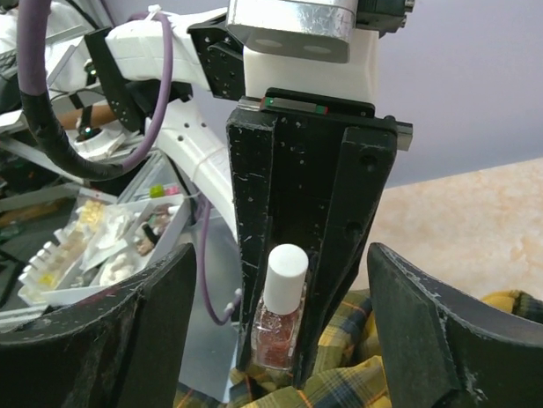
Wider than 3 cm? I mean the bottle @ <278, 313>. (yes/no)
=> no
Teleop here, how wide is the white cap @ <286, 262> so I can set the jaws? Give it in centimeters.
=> 1.5 cm
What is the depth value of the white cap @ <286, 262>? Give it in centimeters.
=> 14.5 cm
